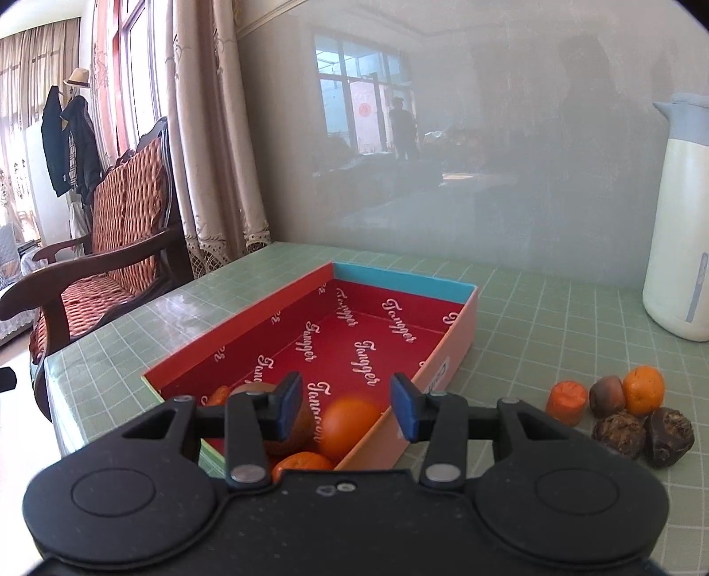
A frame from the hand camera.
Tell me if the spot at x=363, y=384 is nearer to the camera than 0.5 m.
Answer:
yes
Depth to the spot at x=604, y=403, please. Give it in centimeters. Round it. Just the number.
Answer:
17
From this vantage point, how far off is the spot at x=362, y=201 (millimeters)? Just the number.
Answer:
591
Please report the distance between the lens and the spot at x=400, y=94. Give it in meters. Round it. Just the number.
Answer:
0.45
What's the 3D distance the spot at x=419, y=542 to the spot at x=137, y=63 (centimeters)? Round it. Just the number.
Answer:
202
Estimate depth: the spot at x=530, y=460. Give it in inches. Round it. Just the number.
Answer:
2
